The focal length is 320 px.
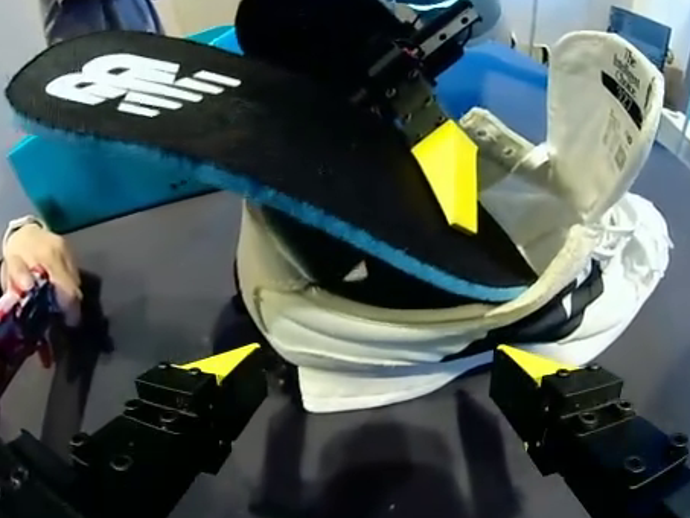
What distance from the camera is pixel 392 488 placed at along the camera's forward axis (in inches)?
5.30

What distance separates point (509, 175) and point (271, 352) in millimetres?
171

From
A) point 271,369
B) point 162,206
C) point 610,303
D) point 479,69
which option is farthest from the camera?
point 479,69

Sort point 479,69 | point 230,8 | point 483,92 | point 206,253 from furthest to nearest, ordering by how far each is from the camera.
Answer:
point 230,8
point 479,69
point 483,92
point 206,253

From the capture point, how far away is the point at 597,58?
8.4 centimetres

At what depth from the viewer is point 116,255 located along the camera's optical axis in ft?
0.898

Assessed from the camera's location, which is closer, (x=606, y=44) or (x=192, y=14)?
(x=606, y=44)

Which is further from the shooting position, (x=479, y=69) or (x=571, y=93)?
(x=479, y=69)

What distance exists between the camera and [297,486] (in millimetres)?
140

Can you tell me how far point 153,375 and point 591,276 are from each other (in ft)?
0.602

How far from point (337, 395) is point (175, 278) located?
0.172 m

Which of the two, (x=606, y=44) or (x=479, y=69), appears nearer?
(x=606, y=44)

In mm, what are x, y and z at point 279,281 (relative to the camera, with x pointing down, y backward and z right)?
(8, -109, -22)

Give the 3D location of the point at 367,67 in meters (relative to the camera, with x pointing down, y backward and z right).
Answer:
(-0.096, -0.141, 0.010)

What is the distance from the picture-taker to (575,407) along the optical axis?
58 millimetres

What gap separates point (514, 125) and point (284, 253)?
15.11 inches

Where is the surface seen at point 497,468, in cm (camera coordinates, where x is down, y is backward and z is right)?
(11.4, -13.0, 7.5)

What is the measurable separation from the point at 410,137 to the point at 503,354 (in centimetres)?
9.0

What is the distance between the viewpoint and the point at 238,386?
0.314 feet

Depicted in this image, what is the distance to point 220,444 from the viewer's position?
0.252ft

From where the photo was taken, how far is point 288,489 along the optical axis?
0.455ft

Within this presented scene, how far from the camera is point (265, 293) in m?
0.114

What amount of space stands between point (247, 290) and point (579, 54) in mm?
174
